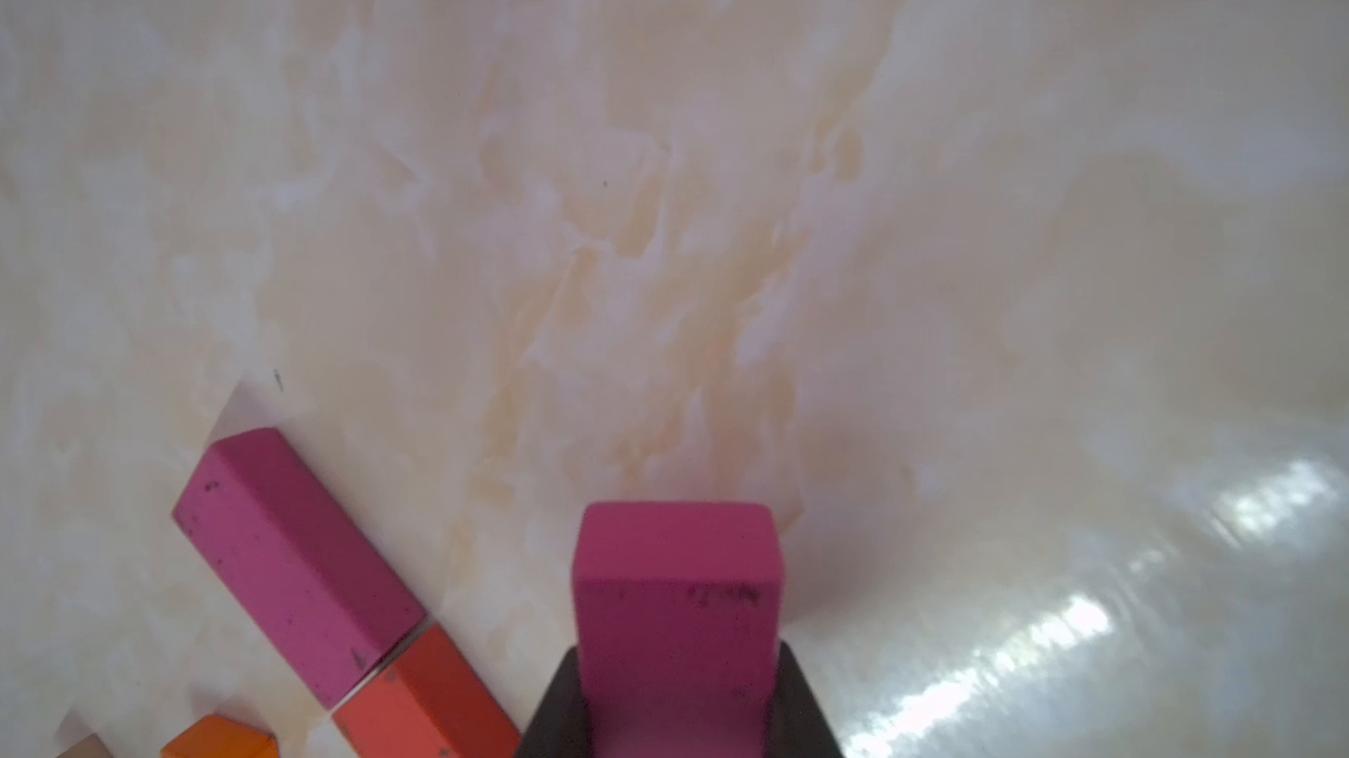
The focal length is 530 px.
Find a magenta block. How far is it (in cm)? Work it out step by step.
Location: (256, 513)
Opposite edges: (205, 452), (377, 662)
Size in the image = sqrt((377 - 205)**2 + (662 - 452)**2) = 271 px
True size ~ 6.0 cm
Depth = focal length * true size / size in the image = 530 * 6.0 / 271 = 11.7 cm
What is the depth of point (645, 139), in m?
0.094
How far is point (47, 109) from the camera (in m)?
0.137
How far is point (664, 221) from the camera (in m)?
0.095
